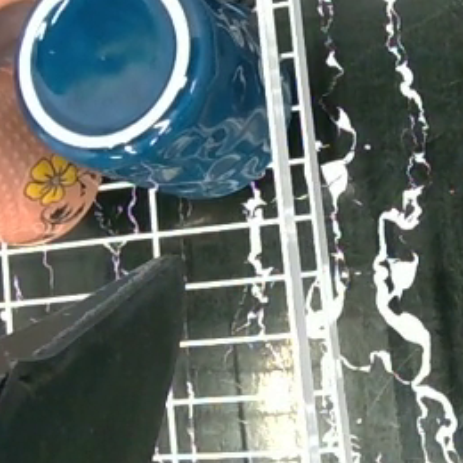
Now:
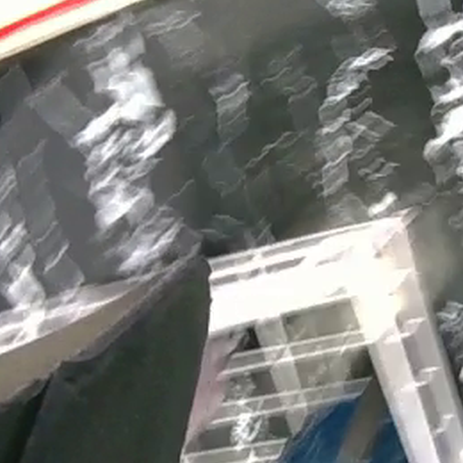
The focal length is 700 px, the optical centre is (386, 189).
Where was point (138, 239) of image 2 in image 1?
out of view
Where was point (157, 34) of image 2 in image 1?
out of view
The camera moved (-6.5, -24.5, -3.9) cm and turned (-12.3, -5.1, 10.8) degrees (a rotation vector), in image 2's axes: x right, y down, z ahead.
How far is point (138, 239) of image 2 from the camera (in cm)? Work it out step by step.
Match in image 1: out of view, so can't triangulate
Depth ≈ 44.1 cm
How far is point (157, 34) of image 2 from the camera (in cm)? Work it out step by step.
Match in image 1: out of view, so can't triangulate
Depth ≈ 41.6 cm
